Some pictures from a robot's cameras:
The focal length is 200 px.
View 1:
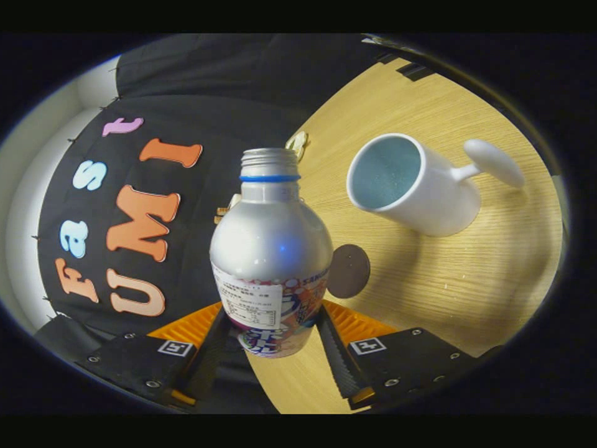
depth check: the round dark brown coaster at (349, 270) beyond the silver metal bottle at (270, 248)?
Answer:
yes
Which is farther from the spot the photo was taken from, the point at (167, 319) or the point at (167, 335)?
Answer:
the point at (167, 319)
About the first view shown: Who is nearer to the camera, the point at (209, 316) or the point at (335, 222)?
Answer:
the point at (209, 316)
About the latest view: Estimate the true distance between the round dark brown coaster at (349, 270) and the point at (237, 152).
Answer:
0.62 metres
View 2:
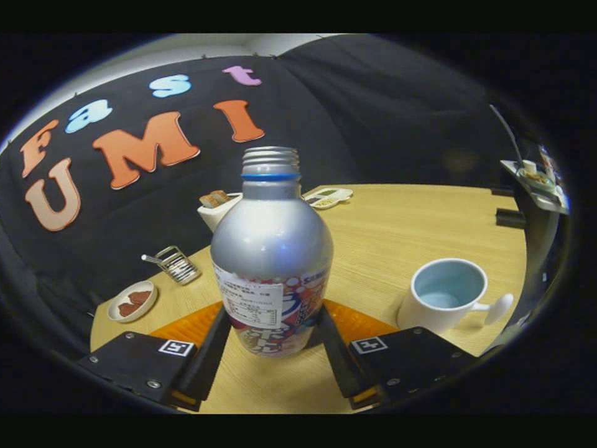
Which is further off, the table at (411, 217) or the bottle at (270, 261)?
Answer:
the table
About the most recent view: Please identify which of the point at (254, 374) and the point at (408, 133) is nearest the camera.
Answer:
the point at (254, 374)
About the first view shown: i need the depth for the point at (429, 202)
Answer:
0.10 metres
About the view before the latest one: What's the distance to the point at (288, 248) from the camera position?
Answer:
0.08 metres
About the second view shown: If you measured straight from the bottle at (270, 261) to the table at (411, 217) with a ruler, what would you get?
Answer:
0.34 metres
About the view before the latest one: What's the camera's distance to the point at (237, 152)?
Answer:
0.66 metres
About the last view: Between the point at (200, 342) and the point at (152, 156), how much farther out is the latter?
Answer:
0.38 metres
